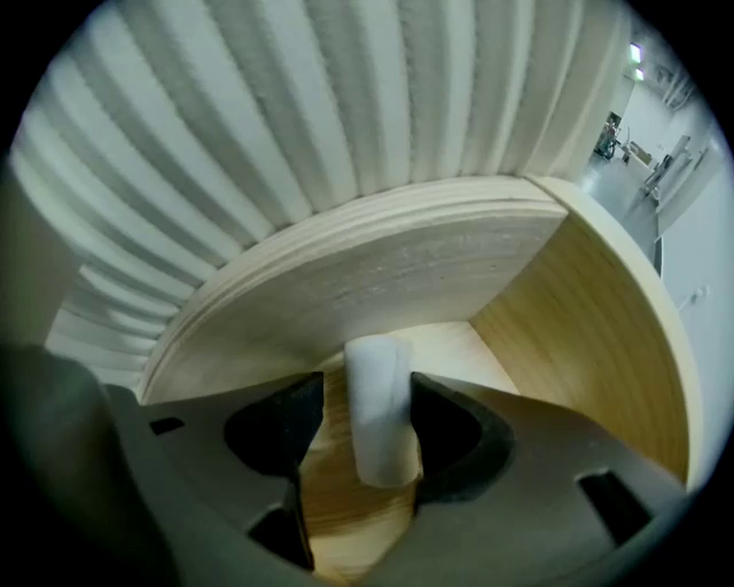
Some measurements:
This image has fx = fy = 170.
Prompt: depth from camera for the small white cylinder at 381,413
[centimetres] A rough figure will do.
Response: roughly 8 cm

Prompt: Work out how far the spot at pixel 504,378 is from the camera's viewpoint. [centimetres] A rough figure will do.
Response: roughly 9 cm

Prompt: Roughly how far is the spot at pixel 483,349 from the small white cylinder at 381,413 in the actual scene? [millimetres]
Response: roughly 78 mm

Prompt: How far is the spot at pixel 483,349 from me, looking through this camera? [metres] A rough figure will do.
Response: roughly 0.10 m

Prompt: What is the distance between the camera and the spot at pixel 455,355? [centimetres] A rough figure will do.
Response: roughly 10 cm

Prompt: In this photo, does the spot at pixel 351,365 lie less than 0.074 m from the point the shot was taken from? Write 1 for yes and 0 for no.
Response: 0

